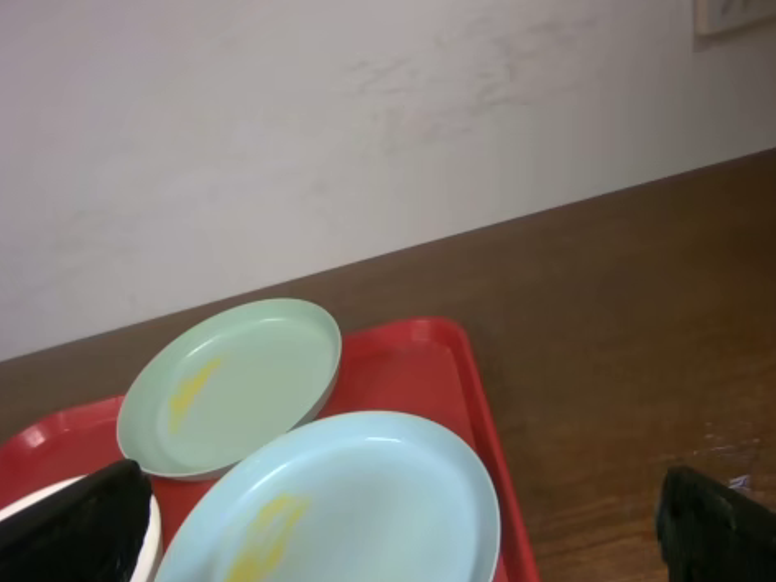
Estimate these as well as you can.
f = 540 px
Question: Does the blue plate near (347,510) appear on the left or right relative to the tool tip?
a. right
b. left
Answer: b.

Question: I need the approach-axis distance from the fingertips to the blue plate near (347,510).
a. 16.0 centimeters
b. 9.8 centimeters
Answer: a.

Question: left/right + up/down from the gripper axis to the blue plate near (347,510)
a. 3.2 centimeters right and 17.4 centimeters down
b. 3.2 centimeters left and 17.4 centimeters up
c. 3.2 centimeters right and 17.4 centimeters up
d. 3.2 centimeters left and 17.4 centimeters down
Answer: d.

